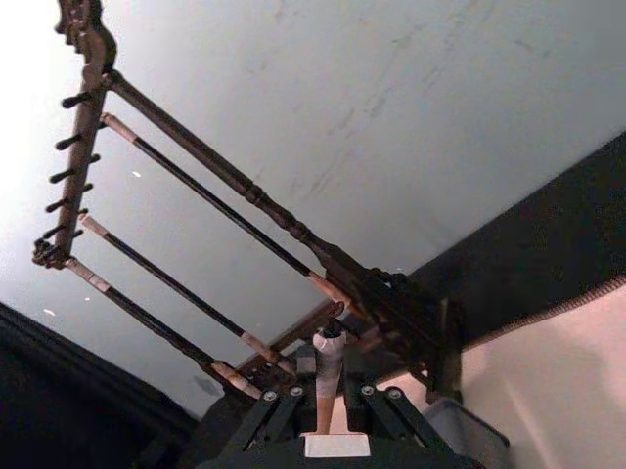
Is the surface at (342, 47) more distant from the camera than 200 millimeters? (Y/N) Y.
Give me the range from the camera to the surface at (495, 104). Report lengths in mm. 333 millimeters.
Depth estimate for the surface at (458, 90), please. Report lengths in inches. 13.3 inches.
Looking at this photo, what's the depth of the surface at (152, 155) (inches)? 10.5 inches.
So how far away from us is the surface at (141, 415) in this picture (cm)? 97.3 centimeters.
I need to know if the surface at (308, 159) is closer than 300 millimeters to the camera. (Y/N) N.
